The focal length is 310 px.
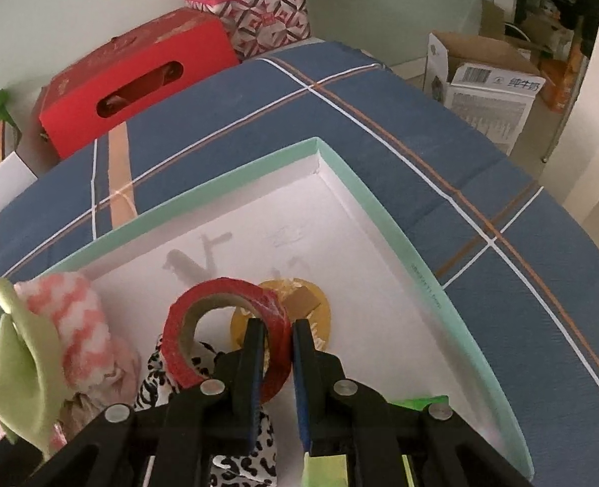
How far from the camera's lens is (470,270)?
165mm

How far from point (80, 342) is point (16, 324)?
0.038m

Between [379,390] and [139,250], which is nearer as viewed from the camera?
[379,390]

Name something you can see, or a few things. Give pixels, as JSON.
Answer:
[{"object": "tray", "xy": [368, 188]}]

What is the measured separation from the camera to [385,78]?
0.284m

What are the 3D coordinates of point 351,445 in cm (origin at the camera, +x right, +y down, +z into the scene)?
(1.3, 4.7, 6.1)

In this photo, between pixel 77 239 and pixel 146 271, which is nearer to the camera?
pixel 146 271

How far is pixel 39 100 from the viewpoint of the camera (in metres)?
0.394

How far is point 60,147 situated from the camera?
1.188 feet

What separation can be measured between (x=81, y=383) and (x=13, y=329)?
46 mm

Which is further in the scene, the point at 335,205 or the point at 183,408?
the point at 335,205

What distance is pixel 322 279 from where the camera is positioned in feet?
0.576

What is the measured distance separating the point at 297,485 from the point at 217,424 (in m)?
0.094

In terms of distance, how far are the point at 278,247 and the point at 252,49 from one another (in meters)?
0.504

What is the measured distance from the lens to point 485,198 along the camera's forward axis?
19.0cm

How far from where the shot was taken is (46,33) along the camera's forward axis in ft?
1.220

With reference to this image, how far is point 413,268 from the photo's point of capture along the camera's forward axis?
151 millimetres

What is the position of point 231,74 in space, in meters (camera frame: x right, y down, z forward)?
(-0.080, -0.208, 0.335)
